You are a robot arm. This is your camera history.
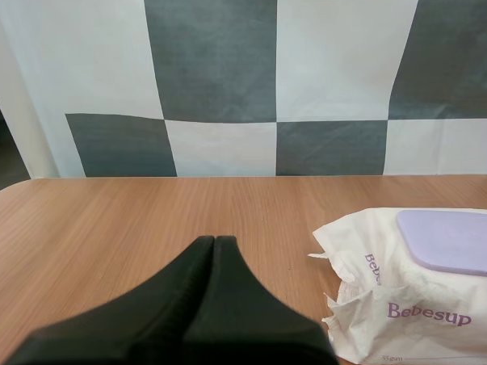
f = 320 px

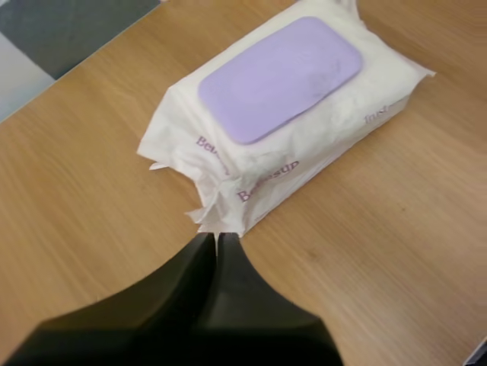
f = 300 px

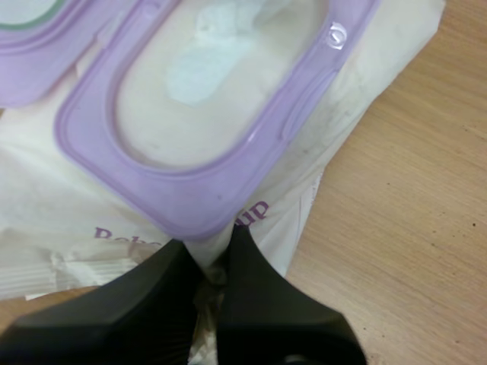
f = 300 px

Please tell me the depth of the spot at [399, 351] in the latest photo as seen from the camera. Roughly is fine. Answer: 5 inches.
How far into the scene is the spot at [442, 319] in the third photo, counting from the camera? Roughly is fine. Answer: 5 inches.
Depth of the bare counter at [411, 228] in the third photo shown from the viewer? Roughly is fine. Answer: 5 inches.
